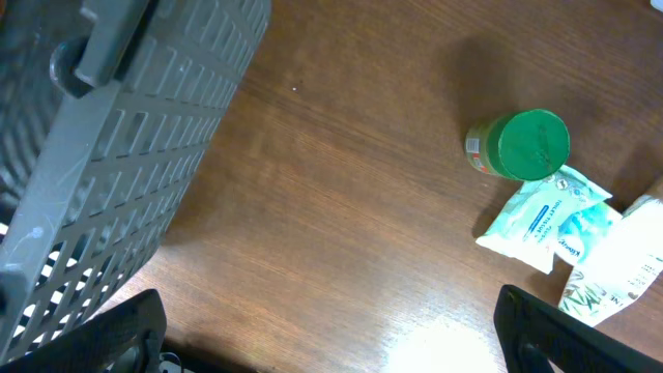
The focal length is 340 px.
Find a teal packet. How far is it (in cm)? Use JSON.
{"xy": [549, 198], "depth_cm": 34.9}
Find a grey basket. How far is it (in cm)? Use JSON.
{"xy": [127, 140], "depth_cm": 17.4}
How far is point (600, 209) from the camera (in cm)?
35.7
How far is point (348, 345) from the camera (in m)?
0.420
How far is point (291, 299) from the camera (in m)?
0.412
